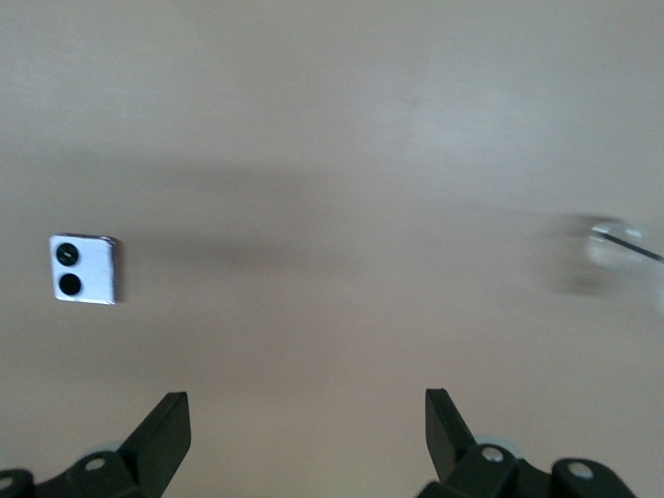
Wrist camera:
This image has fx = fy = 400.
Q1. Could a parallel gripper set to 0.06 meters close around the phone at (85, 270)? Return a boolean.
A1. False

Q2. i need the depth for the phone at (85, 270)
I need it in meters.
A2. Around 0.498 meters.

